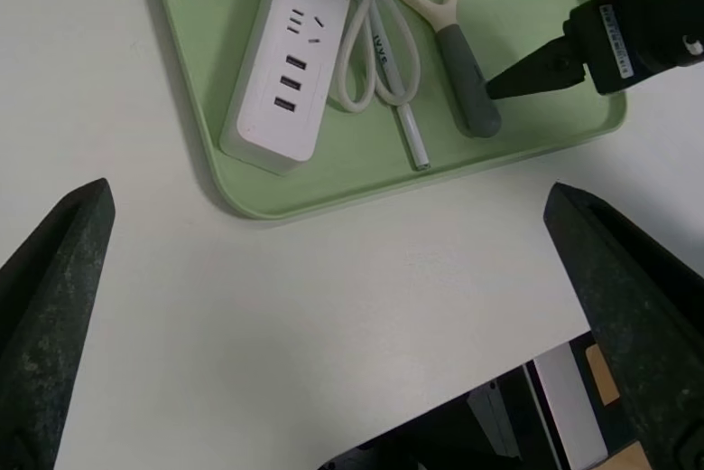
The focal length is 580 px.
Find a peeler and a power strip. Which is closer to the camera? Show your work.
Peeler: at (478, 108), depth ~ 40.8 cm
Power strip: at (270, 136), depth ~ 32.3 cm
Depths: 32.3 < 40.8
Closer to the camera: power strip
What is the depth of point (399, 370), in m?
0.37
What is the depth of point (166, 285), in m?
0.32
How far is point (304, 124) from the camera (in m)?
0.33
